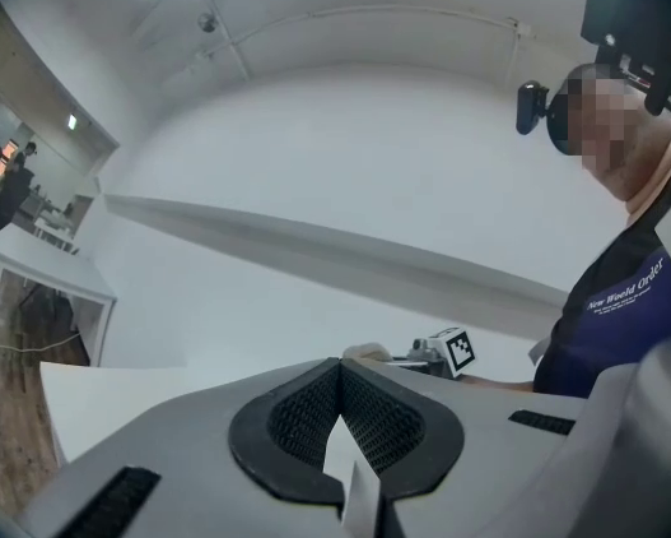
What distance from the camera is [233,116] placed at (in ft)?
3.71

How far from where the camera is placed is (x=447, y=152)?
0.72 meters

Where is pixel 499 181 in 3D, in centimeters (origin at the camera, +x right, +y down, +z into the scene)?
(71.7, -37.8, 64.2)

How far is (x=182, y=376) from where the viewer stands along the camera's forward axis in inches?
24.97

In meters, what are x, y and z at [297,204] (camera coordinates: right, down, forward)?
(-0.150, -0.253, 0.722)

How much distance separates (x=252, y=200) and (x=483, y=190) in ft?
3.17

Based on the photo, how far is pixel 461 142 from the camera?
2.420 feet

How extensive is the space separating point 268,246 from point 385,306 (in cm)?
58.2

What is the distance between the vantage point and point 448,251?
585 millimetres

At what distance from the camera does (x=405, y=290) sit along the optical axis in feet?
2.34

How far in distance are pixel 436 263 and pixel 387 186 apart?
1.124ft

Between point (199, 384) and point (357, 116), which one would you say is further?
point (357, 116)

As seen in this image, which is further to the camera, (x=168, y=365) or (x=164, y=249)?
(x=164, y=249)

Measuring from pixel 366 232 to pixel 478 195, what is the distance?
494 millimetres

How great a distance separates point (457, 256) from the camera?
57.4 cm

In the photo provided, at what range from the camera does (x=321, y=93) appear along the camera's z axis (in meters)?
1.04

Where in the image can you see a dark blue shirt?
[624,310]

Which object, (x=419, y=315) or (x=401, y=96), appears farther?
(x=401, y=96)
